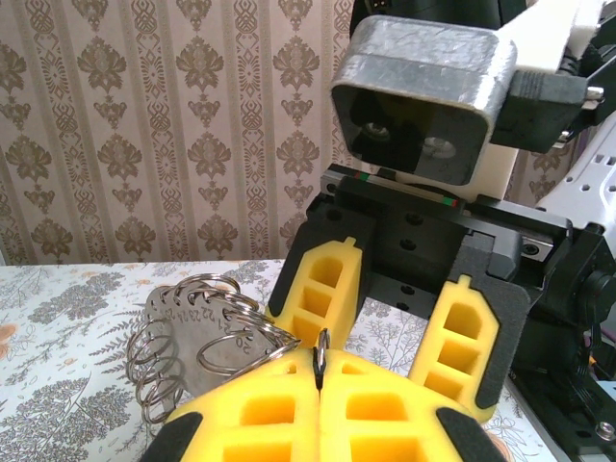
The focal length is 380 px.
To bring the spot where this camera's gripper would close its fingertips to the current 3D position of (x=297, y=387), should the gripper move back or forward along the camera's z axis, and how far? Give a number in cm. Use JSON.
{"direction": "back", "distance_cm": 2.1}

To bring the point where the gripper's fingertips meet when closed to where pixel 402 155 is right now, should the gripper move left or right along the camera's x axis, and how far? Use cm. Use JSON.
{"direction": "right", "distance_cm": 2.5}

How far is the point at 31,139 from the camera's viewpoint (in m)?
0.575

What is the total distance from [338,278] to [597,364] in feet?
1.312

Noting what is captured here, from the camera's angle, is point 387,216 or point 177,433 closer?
point 177,433

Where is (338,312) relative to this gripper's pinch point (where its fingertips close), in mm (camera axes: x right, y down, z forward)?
(7, -7, 32)

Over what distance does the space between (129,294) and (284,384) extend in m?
0.506

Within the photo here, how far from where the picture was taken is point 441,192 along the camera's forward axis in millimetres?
150

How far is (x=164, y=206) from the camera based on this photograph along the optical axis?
0.626 m

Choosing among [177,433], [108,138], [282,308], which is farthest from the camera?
[108,138]

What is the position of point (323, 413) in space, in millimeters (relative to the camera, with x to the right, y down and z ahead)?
(2, 31, 64)

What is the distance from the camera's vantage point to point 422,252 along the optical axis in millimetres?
149

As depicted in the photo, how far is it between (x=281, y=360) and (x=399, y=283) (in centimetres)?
9.6

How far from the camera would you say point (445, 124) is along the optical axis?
3.53 inches

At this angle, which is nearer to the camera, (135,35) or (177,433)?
(177,433)

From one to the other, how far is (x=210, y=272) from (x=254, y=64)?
0.316 meters

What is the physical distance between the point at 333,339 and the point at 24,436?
33.3 cm

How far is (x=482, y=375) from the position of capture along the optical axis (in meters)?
0.110

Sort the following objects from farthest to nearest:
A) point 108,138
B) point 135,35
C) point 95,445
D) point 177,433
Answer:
point 108,138 > point 135,35 > point 95,445 > point 177,433

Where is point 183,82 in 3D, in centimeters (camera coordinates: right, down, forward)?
(-19.0, -22.1, 55.2)

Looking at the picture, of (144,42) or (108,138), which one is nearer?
(144,42)

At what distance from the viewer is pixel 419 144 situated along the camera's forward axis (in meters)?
0.103

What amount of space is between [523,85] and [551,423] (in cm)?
33.3

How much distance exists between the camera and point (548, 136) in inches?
3.64

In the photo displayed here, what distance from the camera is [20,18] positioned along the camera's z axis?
0.514 metres

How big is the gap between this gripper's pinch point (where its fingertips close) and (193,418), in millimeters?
38

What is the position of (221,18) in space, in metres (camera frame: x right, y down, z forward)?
(-0.125, -0.299, 0.522)
